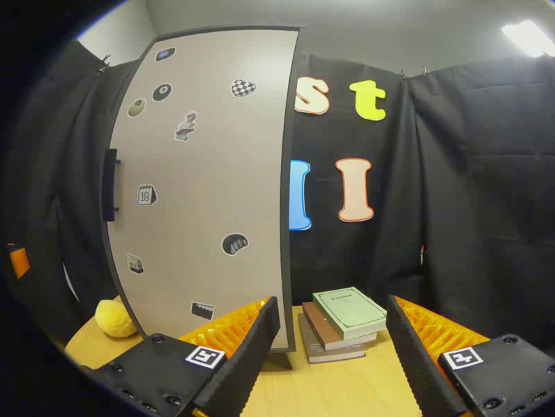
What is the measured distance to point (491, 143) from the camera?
0.504 meters

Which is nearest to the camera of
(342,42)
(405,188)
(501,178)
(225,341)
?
(225,341)

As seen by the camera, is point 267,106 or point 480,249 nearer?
point 267,106

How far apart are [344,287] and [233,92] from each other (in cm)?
102.8

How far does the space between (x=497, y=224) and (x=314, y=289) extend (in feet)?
2.940

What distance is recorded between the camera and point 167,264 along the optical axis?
1.284ft

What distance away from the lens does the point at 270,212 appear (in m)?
0.391

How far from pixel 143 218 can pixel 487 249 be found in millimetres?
1013

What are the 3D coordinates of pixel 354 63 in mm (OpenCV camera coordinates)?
(385, -977, 1004)

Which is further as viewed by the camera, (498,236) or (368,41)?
(368,41)

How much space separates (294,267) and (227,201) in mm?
743

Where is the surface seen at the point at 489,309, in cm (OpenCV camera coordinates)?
(76.0, 45.3, 46.6)

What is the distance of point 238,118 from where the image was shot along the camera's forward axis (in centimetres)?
36.8

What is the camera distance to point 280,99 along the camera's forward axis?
369mm

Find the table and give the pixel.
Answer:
(319, 399)

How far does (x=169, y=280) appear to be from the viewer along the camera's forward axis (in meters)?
0.397

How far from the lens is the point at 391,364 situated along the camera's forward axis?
1.468ft

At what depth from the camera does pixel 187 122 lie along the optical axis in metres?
0.363
